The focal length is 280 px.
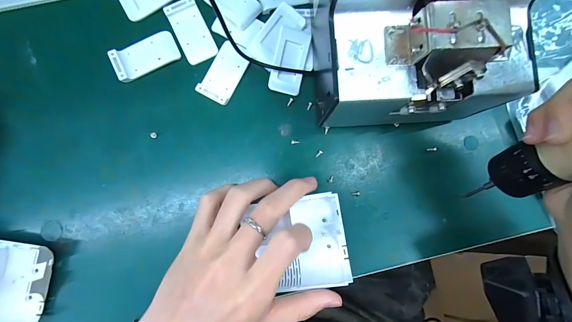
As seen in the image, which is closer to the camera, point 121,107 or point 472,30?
point 472,30

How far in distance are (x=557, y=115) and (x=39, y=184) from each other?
365 millimetres

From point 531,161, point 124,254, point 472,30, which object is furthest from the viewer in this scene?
point 124,254

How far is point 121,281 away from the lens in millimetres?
225

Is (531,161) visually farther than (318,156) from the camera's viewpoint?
No

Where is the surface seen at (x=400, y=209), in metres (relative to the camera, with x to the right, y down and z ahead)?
(0.098, 0.041, 0.237)

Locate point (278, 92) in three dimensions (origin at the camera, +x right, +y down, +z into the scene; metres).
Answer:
(-0.007, -0.060, 0.240)

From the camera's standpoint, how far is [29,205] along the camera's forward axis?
0.762ft

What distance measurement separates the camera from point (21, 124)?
234 millimetres

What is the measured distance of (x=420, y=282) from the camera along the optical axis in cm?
38.0

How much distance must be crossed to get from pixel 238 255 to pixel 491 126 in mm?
242

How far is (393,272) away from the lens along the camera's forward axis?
38.3 centimetres

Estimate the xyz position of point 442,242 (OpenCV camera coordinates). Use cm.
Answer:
(13.3, 6.9, 23.3)

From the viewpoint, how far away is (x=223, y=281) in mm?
164

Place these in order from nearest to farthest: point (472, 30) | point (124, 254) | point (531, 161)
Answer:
point (472, 30) → point (531, 161) → point (124, 254)

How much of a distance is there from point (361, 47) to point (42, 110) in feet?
0.872

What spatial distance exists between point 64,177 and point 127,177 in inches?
2.05

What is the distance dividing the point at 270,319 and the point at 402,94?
0.564 feet

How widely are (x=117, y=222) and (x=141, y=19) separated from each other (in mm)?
180

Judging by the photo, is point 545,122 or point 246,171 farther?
point 246,171

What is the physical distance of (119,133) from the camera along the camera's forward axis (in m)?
0.237

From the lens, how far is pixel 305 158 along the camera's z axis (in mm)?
239

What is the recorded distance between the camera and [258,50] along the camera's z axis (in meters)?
0.237
